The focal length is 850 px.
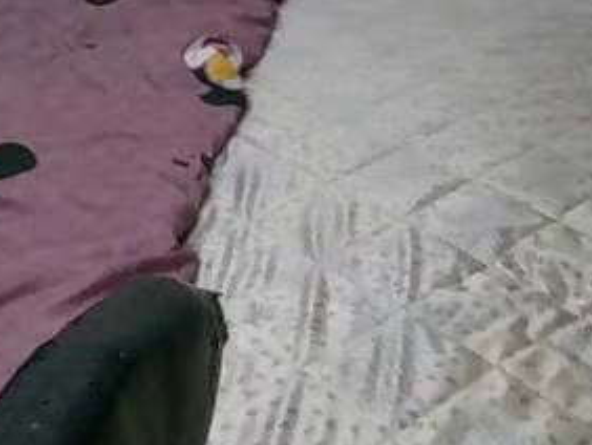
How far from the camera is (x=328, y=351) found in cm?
62.0

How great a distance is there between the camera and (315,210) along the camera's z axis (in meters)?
0.773

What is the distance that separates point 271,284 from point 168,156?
0.209 m

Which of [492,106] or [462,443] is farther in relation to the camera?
[492,106]

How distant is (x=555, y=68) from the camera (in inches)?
38.99

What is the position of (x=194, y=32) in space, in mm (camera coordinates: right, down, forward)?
(-116, -221, 1050)

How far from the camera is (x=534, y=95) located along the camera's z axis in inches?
36.83

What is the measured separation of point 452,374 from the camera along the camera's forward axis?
58.6 centimetres

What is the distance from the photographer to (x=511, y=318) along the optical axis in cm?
62.9

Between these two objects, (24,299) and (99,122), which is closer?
(24,299)

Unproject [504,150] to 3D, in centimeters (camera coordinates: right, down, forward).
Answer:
(20.7, -7.2, 83.8)

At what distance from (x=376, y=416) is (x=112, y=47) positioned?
2.048 ft

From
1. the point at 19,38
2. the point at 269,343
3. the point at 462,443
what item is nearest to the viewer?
the point at 462,443

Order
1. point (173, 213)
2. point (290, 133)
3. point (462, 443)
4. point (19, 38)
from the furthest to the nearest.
point (19, 38)
point (290, 133)
point (173, 213)
point (462, 443)

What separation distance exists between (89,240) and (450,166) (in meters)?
0.332

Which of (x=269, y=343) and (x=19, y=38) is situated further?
(x=19, y=38)

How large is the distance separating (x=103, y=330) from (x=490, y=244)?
0.654m

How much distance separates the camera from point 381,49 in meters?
1.066

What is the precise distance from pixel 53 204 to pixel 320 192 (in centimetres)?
22.7

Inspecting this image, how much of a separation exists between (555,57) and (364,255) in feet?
1.495

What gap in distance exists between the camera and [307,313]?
2.152 feet

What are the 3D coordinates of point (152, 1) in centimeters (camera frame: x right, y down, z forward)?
(-17.8, -28.1, 115.2)

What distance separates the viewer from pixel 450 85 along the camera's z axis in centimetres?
96.9
